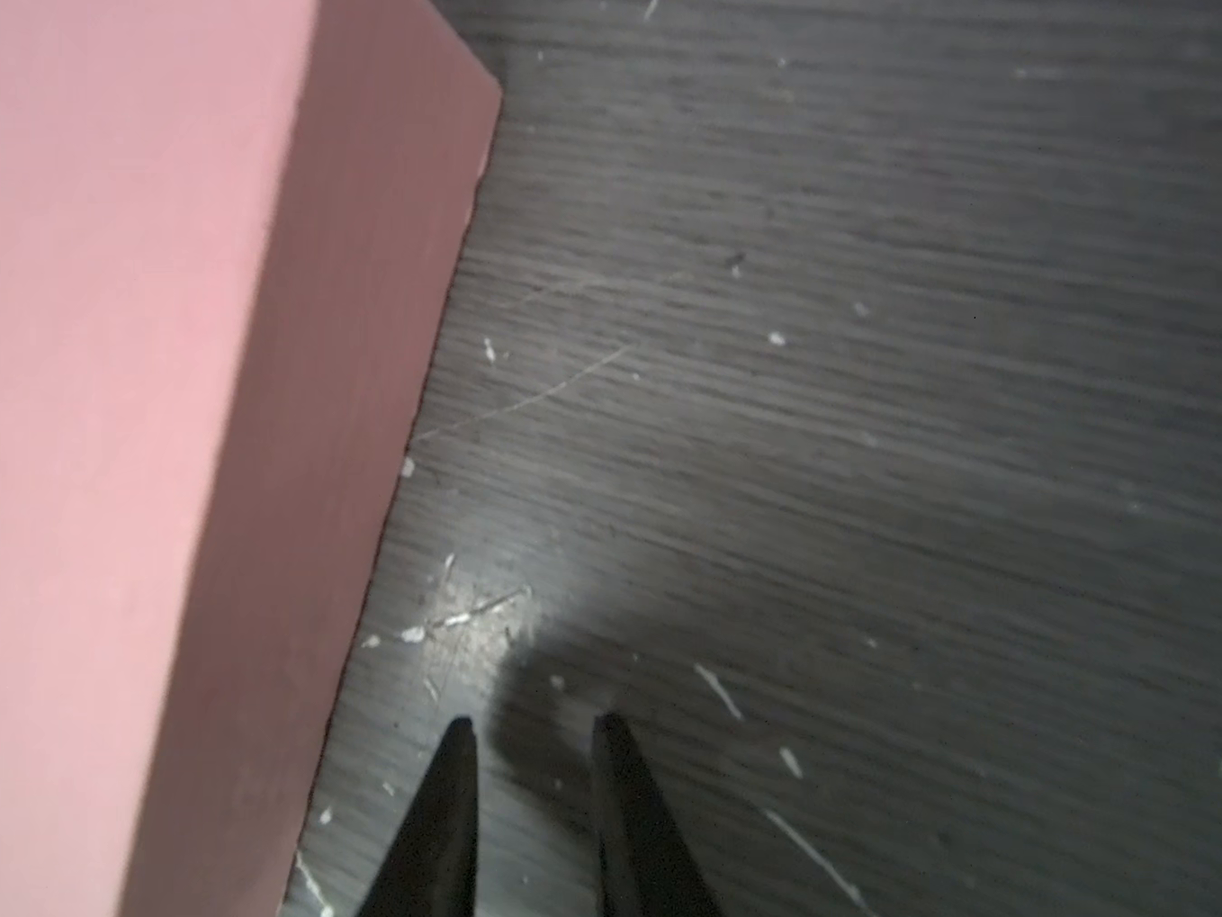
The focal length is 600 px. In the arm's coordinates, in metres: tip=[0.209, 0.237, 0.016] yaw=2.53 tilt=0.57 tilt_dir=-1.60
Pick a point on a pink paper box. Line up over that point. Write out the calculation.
Pink paper box: pixel (105, 128)
Going straight down, the gripper lands at: (543, 726)
Gap right in the picture ≈ -0.040 m
Gap up in the picture ≈ 0.080 m
Picture right, in the arm's axes = (cos(yaw), sin(yaw)) = (cos(2.53), sin(2.53)) = (-0.819, 0.574)
Picture up, in the arm's axes = (-sin(yaw), cos(yaw)) = (-0.574, -0.819)
Move = gap right · picture right + gap up · picture up = -0.040 · (-0.819, 0.574) + 0.080 · (-0.574, -0.819) = (-0.013, -0.088) m
New position = tip + move = (0.209, 0.237) + (-0.013, -0.088) = (0.196, 0.149) m
Length of the move = √((-0.013)² + (-0.088)²) = 0.089 m
Already lined up (within 0.02 m)? 0.089 ≥ 0.02, so no
